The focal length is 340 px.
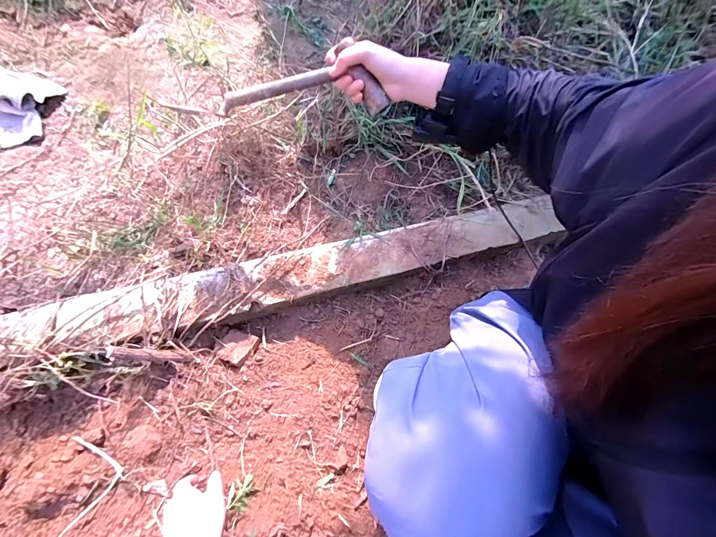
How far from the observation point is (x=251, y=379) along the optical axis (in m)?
0.597

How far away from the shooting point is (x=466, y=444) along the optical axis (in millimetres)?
227

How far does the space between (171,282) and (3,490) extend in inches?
14.74

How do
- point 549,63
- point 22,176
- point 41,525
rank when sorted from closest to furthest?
point 41,525 < point 549,63 < point 22,176

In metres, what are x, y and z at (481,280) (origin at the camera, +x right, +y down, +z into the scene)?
(0.266, 0.027, 0.728)

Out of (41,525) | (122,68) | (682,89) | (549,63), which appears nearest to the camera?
(682,89)

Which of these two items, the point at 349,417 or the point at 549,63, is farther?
the point at 549,63

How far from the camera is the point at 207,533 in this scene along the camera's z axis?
338mm

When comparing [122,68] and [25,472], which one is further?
[122,68]

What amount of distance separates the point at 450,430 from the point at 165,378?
0.526m

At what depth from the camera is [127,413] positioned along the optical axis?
1.844 feet

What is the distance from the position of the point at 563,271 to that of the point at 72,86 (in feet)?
3.946

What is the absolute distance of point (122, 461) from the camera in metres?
0.529

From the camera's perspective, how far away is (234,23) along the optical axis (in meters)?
1.047

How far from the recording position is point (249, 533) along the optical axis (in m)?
0.506

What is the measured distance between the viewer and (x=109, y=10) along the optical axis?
39.71 inches

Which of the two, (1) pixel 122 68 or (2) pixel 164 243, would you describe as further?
(1) pixel 122 68

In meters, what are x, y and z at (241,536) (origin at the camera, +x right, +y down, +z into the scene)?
(-0.174, 0.400, 0.502)

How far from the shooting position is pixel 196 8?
3.424ft

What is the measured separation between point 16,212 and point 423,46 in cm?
93.8

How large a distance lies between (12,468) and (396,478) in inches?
25.11

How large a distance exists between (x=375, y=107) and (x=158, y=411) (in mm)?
590

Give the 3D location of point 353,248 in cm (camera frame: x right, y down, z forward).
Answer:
(-0.8, -4.0, 65.5)
